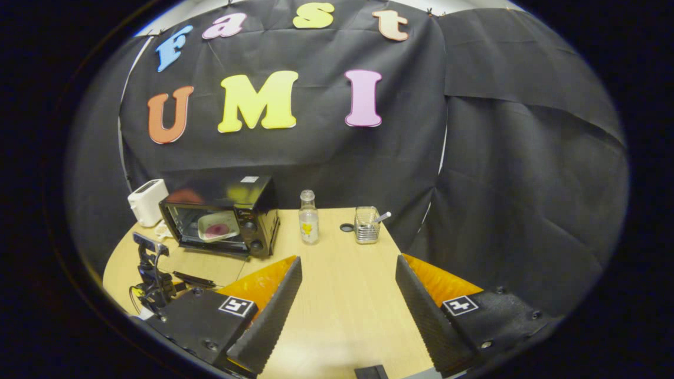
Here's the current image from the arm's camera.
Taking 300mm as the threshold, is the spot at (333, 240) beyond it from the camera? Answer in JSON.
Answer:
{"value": true}
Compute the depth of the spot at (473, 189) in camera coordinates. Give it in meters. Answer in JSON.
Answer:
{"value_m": 0.640}
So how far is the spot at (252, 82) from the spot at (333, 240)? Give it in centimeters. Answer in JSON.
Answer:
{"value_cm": 77.3}
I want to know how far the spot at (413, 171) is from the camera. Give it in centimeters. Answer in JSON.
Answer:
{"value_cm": 85.3}
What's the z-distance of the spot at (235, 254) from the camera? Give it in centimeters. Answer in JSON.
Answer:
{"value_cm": 43.9}
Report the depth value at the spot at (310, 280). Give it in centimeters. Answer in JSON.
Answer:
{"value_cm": 40.9}
